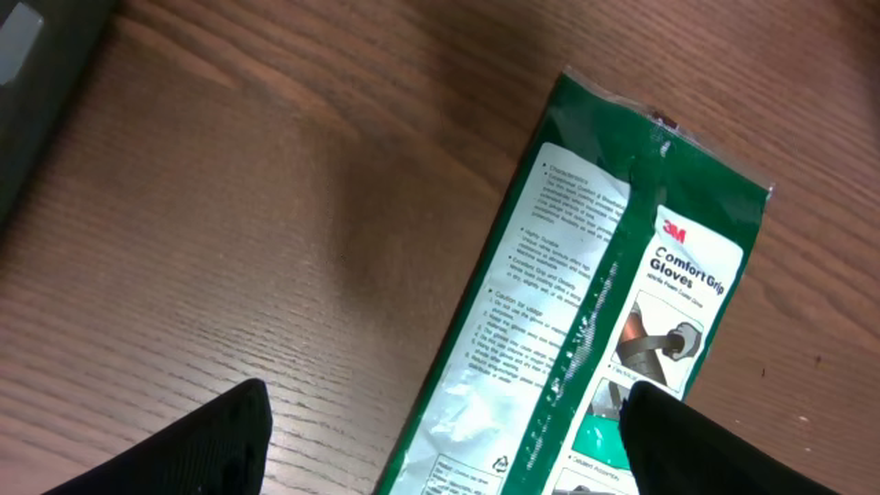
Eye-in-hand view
1. How much do the fingers need to go left or right to get in line with the package @ (600,289) in millimetres?
Right: 79 millimeters
